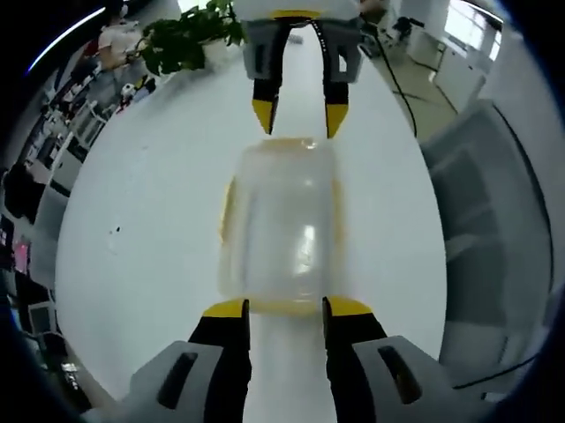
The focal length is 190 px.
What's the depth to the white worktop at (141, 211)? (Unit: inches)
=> 10.9 in, roughly.
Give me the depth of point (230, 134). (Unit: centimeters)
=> It's roughly 31.6 cm from the lens.
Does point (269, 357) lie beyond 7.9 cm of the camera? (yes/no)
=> yes
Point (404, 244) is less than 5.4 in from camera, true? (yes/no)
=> no
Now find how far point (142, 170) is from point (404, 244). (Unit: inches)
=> Looks like 20.1 in.
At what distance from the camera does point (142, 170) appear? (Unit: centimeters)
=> Looks like 31.8 cm.
